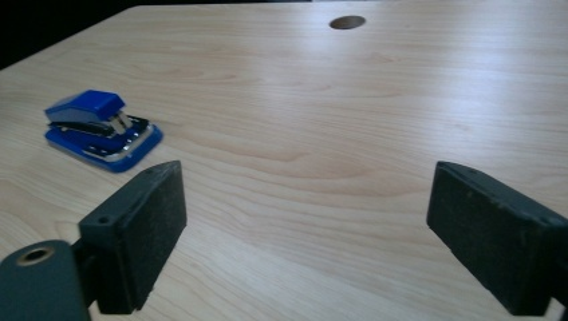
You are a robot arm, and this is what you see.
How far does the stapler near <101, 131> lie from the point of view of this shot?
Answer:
It's about 25.7 centimetres away.
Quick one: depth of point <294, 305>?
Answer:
Approximately 15.0 centimetres.
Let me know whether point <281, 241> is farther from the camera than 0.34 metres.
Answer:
No.
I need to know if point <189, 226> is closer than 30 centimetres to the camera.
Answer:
Yes.
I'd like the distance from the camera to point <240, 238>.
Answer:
The camera is 18.5 centimetres from point <240, 238>.
